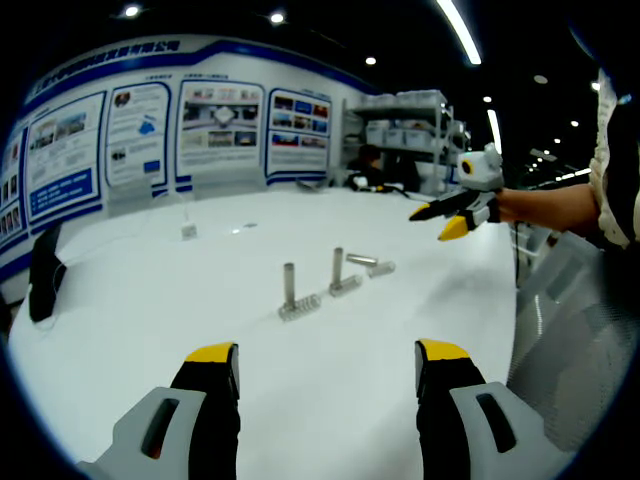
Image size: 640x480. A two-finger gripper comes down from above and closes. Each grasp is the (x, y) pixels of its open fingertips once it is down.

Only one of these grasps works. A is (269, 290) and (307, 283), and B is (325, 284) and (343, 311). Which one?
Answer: A

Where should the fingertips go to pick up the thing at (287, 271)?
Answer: [[269, 297], [311, 283]]

